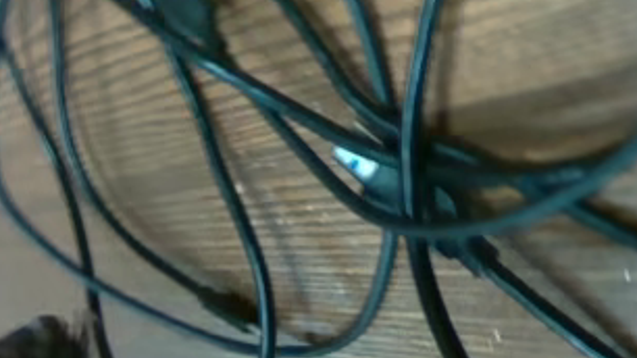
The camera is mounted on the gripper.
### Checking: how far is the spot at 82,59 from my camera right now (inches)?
10.9in

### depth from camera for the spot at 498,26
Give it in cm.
14.2cm

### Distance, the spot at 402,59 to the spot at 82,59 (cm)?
16.1cm

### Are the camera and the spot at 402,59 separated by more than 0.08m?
Yes

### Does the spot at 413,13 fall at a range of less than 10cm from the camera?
No

